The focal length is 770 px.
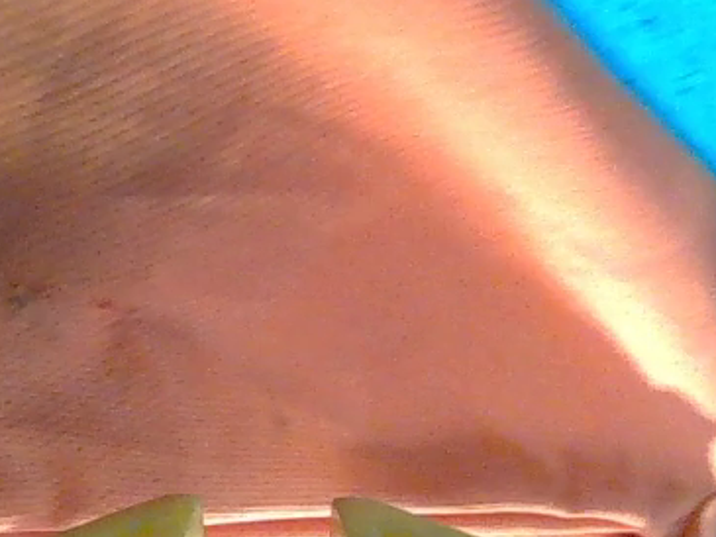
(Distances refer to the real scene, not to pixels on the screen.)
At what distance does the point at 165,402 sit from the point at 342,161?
5.3cm

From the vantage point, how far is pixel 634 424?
10.58 inches

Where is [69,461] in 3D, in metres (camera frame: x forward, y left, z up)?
(0.123, 0.048, -0.033)

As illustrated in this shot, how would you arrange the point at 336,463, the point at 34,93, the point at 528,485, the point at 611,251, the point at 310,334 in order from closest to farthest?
the point at 34,93 < the point at 310,334 < the point at 336,463 < the point at 611,251 < the point at 528,485

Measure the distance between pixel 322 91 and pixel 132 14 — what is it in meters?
0.036

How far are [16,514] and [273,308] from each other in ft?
0.184

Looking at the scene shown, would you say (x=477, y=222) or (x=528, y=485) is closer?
(x=477, y=222)

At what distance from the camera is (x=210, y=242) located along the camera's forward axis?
12.4cm

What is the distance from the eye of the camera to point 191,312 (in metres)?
0.128

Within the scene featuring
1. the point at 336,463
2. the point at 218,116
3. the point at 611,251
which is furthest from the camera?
the point at 611,251

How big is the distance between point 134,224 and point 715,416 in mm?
248

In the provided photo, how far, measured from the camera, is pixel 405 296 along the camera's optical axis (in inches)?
6.48

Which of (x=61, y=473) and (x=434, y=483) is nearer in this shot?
(x=61, y=473)

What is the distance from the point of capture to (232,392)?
0.145m

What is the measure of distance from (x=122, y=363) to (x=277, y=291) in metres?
0.031

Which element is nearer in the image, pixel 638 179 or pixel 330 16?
pixel 330 16

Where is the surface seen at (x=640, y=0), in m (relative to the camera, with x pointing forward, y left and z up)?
(0.168, -0.059, 0.056)

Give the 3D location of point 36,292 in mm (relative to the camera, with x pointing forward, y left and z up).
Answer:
(107, 47, -4)

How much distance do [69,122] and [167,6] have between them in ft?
0.067

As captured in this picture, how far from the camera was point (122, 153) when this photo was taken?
0.348ft

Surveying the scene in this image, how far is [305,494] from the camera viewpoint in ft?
0.557

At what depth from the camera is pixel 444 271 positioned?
169 mm

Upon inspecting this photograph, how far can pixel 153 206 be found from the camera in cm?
11.4
